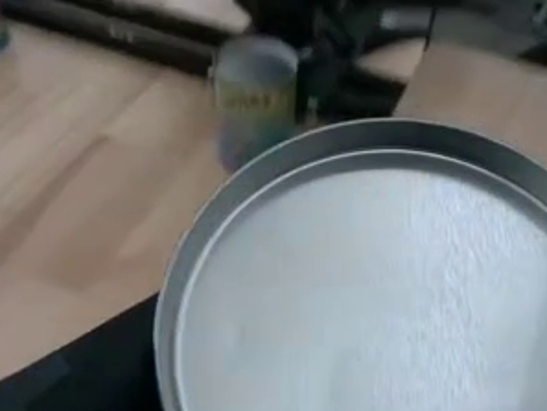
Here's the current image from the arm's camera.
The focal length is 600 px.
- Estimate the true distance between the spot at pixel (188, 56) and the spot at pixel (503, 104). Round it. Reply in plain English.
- Straight line: 36 centimeters.
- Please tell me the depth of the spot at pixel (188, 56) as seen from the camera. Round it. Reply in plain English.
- I'd estimate 64 centimeters.
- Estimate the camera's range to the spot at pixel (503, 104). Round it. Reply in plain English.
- About 37 centimeters from the camera.
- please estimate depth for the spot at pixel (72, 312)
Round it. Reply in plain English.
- Around 44 centimeters.
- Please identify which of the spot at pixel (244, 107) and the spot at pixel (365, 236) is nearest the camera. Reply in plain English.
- That would be the spot at pixel (365, 236).
